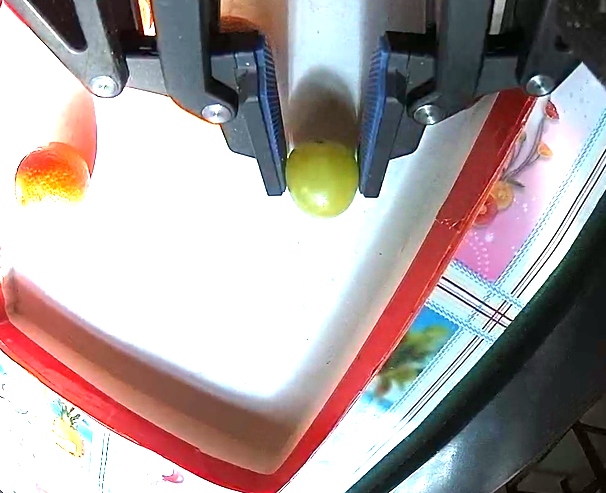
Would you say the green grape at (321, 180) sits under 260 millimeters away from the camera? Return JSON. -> {"value": true}
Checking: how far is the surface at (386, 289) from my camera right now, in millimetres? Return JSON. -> {"value_mm": 135}
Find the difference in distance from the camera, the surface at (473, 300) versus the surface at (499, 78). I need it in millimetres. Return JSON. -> {"value_mm": 69}
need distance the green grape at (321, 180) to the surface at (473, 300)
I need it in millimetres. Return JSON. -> {"value_mm": 79}
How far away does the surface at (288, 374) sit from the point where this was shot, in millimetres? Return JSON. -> {"value_mm": 159}
